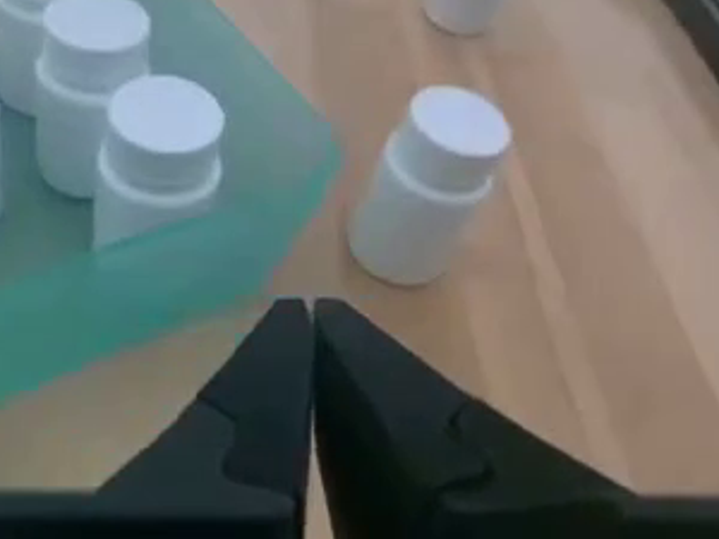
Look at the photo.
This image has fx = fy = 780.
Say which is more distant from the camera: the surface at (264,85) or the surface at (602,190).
The surface at (602,190)
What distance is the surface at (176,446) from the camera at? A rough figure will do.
About 68 millimetres
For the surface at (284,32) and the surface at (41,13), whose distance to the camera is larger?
The surface at (284,32)
